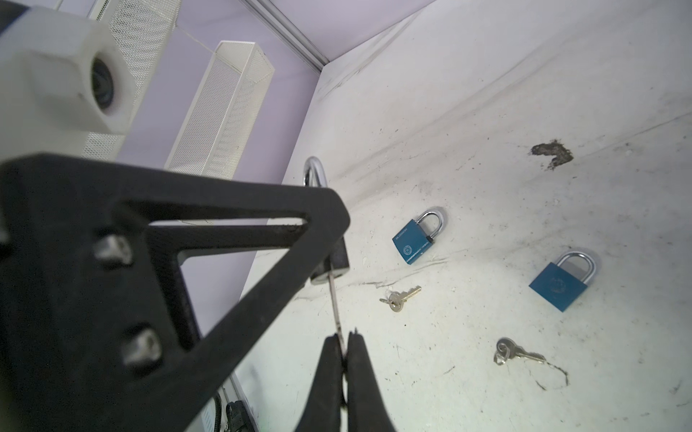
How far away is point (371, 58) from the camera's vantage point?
493mm

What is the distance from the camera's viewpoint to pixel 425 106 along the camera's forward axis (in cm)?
34.5

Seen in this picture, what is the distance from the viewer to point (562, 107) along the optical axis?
224 millimetres

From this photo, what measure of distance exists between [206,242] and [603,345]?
0.251 m

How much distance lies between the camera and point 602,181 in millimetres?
188

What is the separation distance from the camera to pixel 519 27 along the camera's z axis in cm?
27.9

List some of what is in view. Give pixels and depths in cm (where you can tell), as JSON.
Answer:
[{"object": "padlock", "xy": [333, 268], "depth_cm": 8.5}, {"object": "thin silver key", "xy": [335, 306]}]

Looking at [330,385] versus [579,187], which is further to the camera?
[579,187]

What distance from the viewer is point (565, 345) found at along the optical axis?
175 millimetres

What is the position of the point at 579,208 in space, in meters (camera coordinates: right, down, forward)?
(0.189, 0.000, 0.193)

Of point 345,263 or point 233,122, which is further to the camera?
point 233,122

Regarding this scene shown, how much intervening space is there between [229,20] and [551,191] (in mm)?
675

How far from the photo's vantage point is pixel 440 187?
28.8 cm

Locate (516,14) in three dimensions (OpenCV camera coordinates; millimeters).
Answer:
(208, -216, 287)

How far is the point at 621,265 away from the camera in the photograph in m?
0.168

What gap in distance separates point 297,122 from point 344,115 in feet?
0.712

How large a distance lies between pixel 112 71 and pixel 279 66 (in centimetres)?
60.8

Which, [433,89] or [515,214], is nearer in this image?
[515,214]
